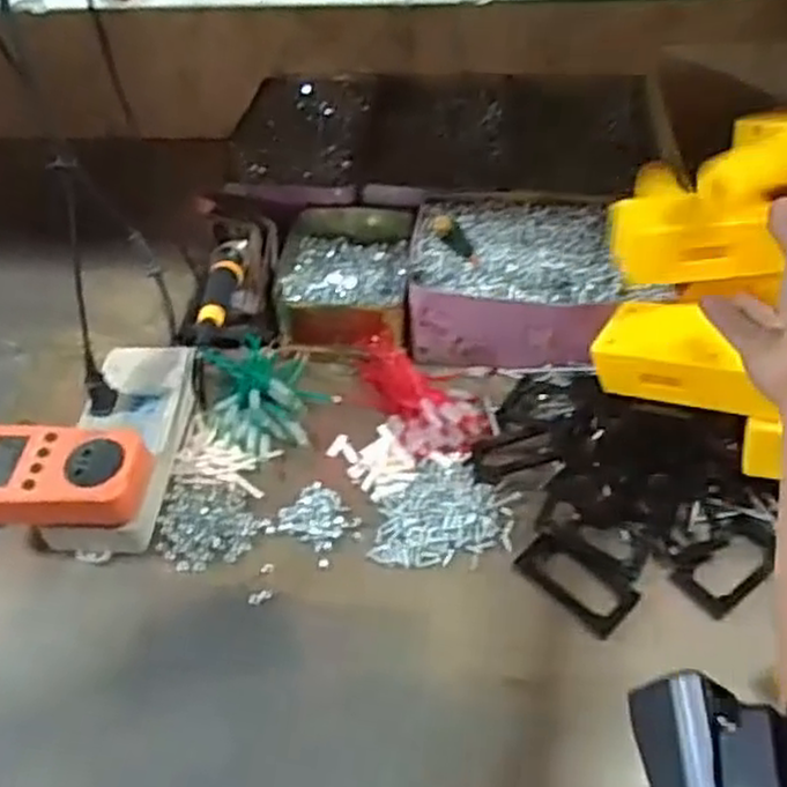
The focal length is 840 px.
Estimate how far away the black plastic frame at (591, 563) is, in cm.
55.7
